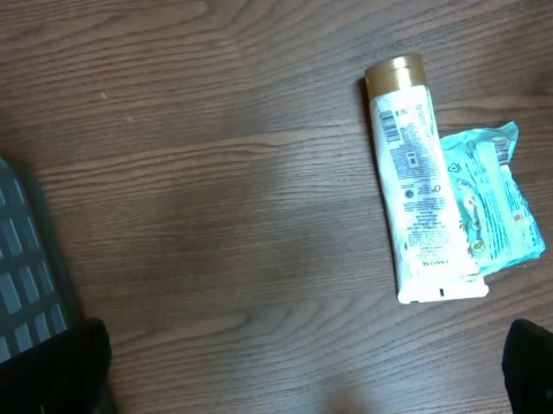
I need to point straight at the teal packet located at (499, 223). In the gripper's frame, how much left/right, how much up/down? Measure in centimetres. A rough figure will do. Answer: 17 centimetres to the right and 8 centimetres down
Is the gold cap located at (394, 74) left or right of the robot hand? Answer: right
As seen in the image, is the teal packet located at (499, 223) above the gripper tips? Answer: yes
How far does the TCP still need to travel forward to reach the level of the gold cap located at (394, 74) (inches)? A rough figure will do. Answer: 9 inches
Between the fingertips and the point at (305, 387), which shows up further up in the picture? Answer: the fingertips
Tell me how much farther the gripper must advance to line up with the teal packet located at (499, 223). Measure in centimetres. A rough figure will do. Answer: 21 centimetres
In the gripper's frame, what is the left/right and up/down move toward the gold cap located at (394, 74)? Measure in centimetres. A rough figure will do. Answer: 7 centimetres to the right and 4 centimetres up
